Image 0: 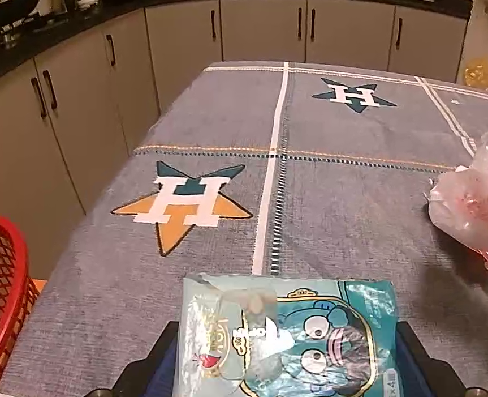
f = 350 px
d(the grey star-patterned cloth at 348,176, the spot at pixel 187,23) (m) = 1.40
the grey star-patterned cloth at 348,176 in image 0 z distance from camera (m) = 0.27
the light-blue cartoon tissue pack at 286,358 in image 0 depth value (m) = 0.09
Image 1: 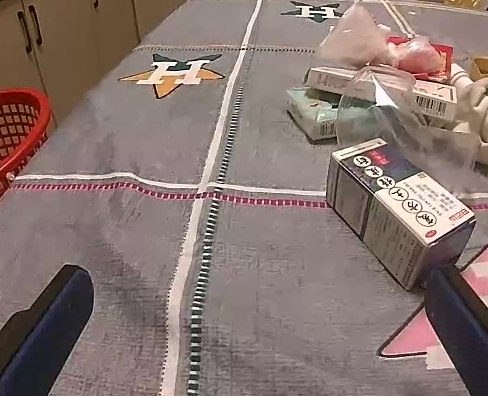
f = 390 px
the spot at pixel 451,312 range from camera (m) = 0.09
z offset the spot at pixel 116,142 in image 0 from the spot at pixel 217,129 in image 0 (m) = 1.00
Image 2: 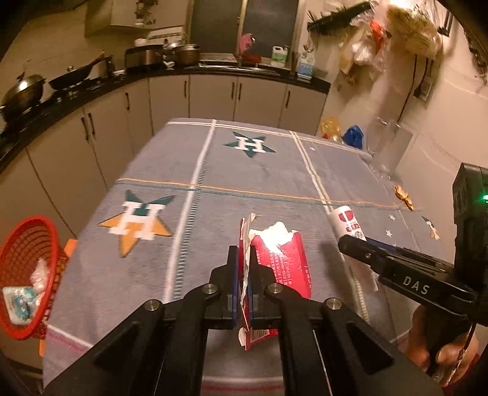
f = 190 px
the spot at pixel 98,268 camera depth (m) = 0.15
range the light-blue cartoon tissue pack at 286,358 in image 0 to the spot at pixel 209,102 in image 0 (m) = 0.35
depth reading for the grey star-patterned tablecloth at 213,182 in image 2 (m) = 0.28
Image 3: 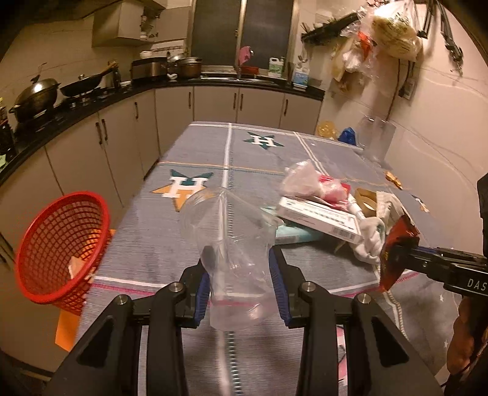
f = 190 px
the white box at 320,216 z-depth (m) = 0.21
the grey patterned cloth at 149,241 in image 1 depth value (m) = 0.20
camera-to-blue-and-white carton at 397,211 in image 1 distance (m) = 0.16
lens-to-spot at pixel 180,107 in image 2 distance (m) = 1.31
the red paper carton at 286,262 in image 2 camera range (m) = 0.13
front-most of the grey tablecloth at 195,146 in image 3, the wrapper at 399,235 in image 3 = wrapper
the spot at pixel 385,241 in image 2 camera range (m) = 0.24
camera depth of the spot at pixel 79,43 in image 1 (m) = 1.22
